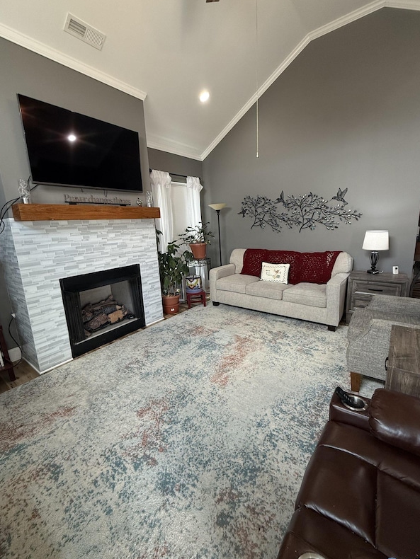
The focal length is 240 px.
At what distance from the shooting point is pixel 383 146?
291 centimetres

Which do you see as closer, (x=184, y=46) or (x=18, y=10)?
(x=18, y=10)

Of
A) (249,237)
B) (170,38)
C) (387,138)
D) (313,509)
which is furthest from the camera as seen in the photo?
(249,237)

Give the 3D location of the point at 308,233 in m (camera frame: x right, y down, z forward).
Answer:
(1.50, -0.71, 3.63)

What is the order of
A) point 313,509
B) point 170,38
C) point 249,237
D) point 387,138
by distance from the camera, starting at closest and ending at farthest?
point 313,509 < point 170,38 < point 387,138 < point 249,237

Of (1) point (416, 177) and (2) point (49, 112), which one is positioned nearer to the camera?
(2) point (49, 112)

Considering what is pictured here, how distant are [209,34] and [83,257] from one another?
2.79 meters

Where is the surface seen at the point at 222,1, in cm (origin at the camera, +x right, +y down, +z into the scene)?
(12, -277, 230)

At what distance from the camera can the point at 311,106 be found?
3.29 meters

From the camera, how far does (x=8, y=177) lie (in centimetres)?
200

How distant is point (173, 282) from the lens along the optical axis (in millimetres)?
3677

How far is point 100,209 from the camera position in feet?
8.02

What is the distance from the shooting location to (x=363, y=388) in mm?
1896

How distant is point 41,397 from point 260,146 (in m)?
4.25

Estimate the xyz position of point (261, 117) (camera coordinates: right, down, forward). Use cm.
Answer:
(82, -258, 371)

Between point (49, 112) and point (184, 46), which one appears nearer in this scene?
point (49, 112)

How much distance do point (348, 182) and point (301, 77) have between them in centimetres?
163

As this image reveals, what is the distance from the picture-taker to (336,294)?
2732 mm

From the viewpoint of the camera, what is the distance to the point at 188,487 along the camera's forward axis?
125 centimetres

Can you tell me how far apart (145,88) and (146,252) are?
1.97m

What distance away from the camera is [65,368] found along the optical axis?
2342 mm

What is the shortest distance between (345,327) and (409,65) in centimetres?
307

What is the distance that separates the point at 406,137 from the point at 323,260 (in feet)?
5.51
